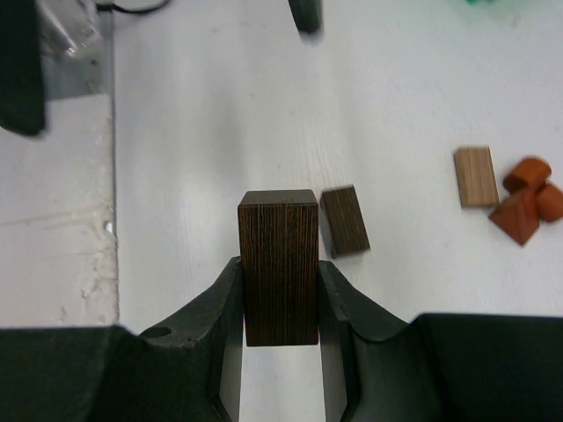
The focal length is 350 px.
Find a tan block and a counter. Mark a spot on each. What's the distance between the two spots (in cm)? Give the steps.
Tan block: at (475, 176), depth ≈ 32.5 cm
Counter: at (194, 132), depth ≈ 35.2 cm
Difference across the image ≈ 27.7 cm
Depth difference = 35.2 - 32.5 = 2.7 cm
Distance = sqrt(difference across the image^2 + depth difference^2) = sqrt(27.7^2 + 2.7^2) = 27.8 cm
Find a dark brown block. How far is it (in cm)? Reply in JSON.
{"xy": [279, 232], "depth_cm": 12.9}
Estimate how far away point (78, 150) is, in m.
0.344
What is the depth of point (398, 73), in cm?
36.7
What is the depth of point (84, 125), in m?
0.351
